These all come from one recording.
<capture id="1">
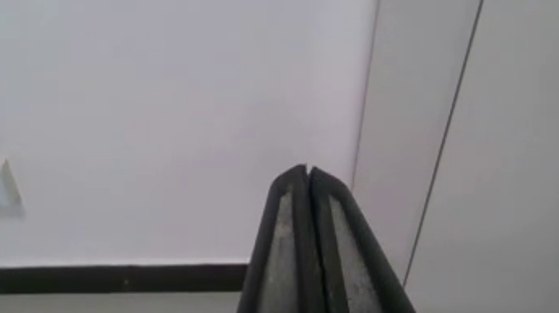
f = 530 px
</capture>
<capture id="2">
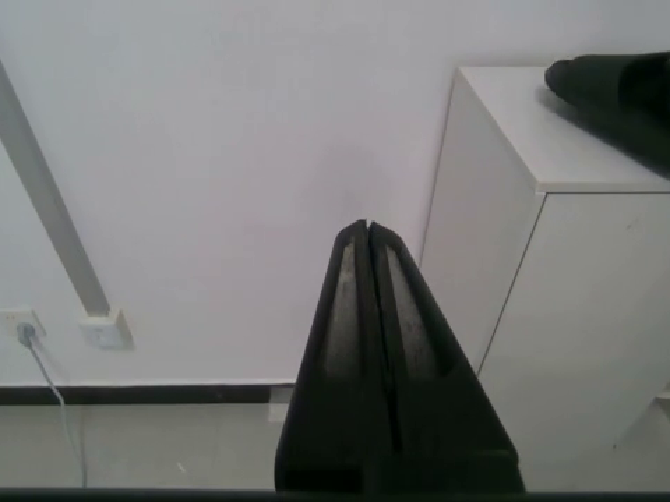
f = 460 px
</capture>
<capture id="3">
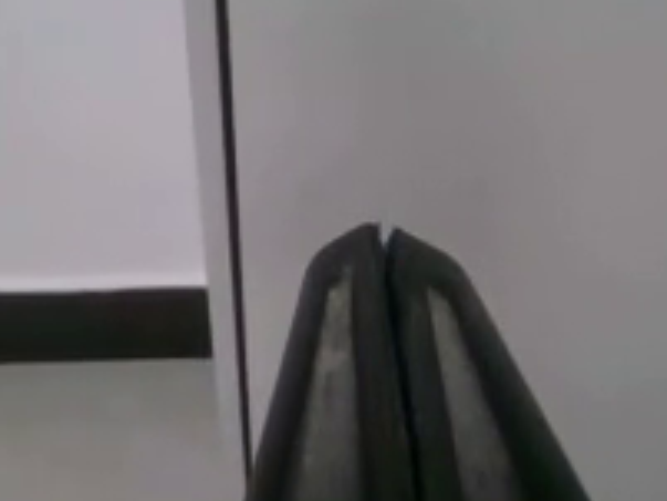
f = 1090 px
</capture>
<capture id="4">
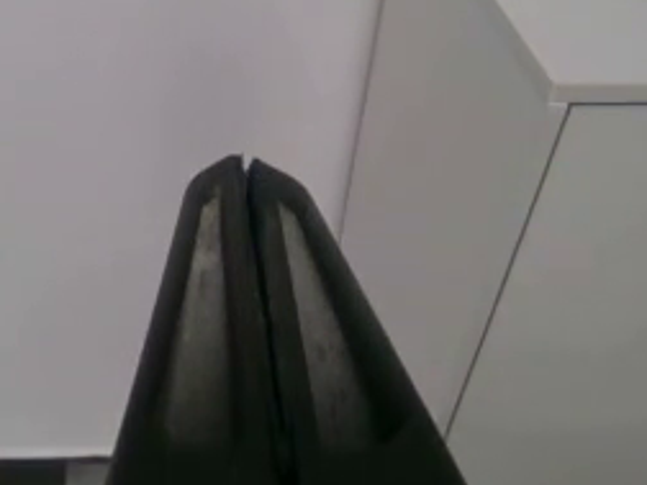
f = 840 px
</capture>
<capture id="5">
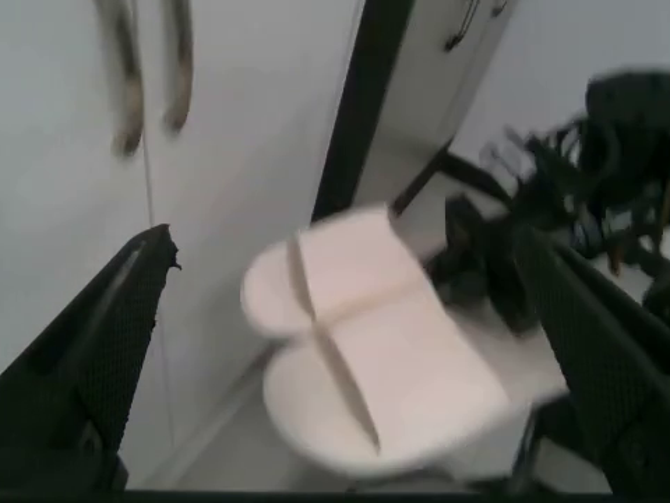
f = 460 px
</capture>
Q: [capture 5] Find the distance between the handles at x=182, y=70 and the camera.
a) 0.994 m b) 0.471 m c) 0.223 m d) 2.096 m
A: c
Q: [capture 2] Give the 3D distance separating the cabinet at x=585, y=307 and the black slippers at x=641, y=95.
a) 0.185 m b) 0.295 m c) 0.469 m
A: a
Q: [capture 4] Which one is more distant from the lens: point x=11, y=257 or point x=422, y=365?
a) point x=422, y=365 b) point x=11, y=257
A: b
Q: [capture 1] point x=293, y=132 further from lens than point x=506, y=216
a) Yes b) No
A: a
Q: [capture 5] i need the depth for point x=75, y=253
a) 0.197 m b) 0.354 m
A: a
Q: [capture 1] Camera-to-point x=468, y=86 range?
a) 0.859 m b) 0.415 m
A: b
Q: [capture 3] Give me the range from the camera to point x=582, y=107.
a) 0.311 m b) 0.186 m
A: a
